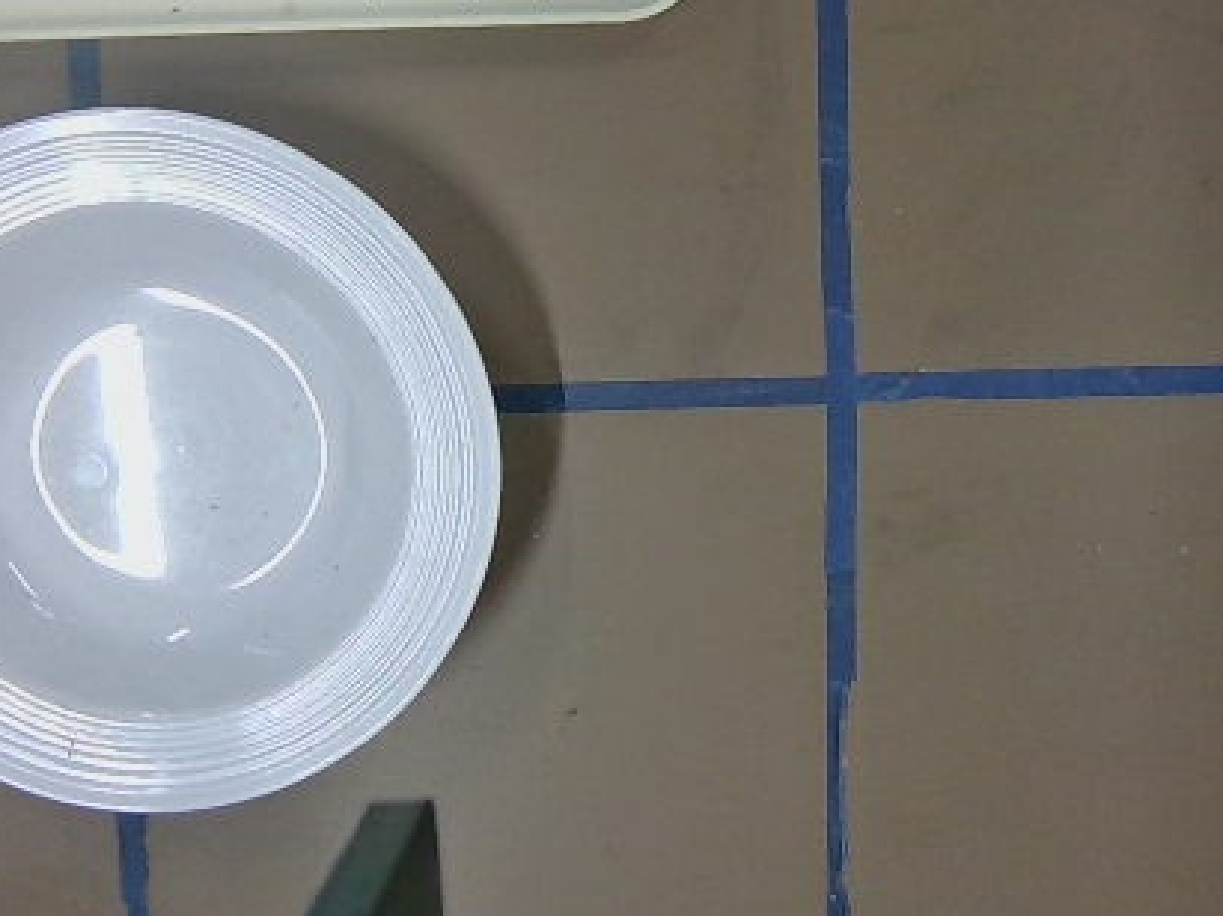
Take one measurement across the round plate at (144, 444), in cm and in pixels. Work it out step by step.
True size ≈ 22.3 cm
Edges: (145, 111), (145, 810)
Size in pixels = 810 − 111 = 699 px
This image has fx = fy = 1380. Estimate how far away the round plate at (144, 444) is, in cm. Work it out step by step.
Distance from the camera = focal length × true size ÷ size in pixels = 1380 × 22.3 ÷ 699 = 44.0 cm
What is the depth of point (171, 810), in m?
0.442
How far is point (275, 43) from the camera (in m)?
0.444
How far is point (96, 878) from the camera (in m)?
0.471
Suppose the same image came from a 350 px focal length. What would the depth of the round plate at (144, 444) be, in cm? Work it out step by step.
Distance from the camera = focal length × true size ÷ size in pixels = 350 × 22.3 ÷ 699 = 11.2 cm
